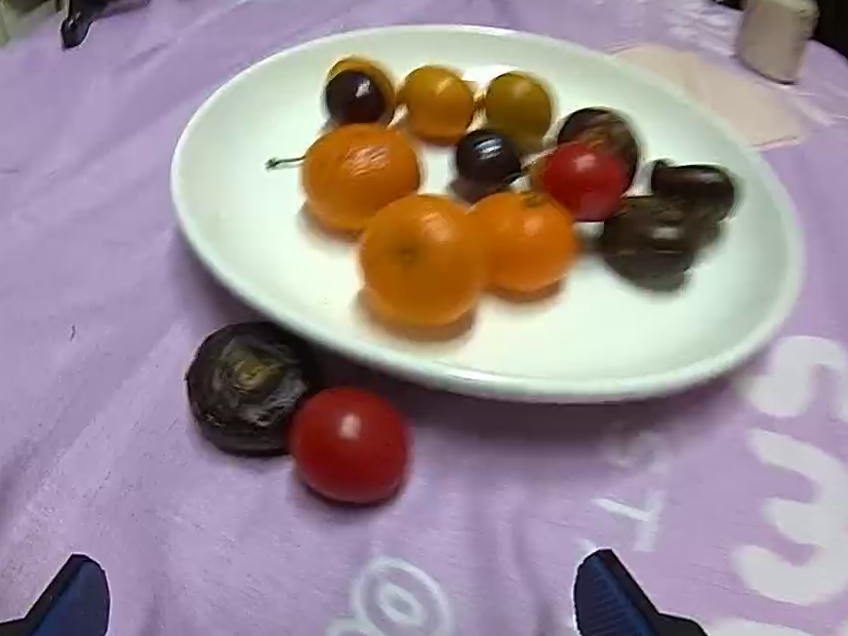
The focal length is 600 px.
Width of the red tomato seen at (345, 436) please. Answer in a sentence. The red tomato seen at (345, 436) is approximately 3.1cm in width.
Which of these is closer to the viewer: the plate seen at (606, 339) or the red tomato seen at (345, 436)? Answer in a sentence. Comparing how far the plate seen at (606, 339) and the red tomato seen at (345, 436) are from the camera, the nearer is the red tomato.
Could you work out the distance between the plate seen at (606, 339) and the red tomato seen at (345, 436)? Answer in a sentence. The straight-line distance between the plate seen at (606, 339) and the red tomato seen at (345, 436) is 9.9cm.
